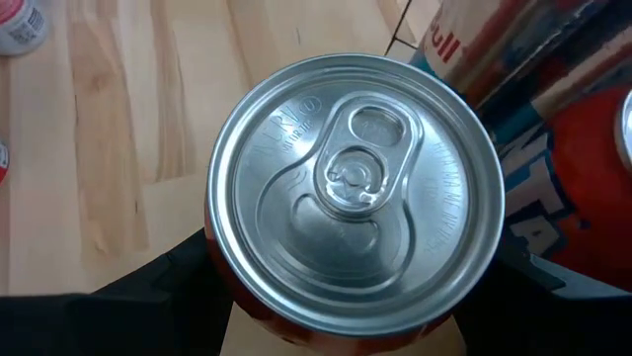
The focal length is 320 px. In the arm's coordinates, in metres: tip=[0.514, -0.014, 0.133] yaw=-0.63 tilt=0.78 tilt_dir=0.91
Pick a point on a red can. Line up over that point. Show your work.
Red can: pixel (356, 188)
Spot straight below the gripper: (344, 229)
Gap right in the picture ≈ -0.002 m
Gap up in the picture ≈ -0.002 m
Picture right, in the arm's axes = (cos(yaw), sin(yaw)) = (cos(-0.63), sin(-0.63)) = (0.808, -0.589)
Picture up, in the arm's axes = (-sin(yaw), cos(yaw)) = (0.589, 0.808)
Move = gap right * picture right + gap up * picture up = -0.002 * (0.808, -0.589) + (-0.002) * (0.589, 0.808) = (-0.003, 0.000) m
New position = tip + move = (0.514, -0.014) + (-0.003, 0.000) = (0.511, -0.014) m
Length of the move = sqrt((-0.003)^2 + 0.000^2) = 0.003 m
Lined up to begin with (within 0.02 m)? 0.003 < 0.02, so yes
